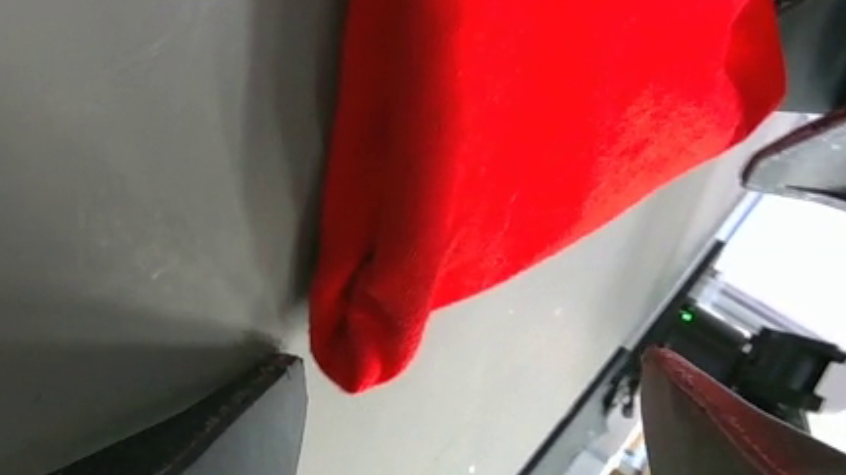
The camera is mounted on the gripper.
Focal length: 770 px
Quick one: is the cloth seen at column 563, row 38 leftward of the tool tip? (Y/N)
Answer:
N
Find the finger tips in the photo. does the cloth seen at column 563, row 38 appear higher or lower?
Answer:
higher
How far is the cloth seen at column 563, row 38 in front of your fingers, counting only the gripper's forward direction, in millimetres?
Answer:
31mm
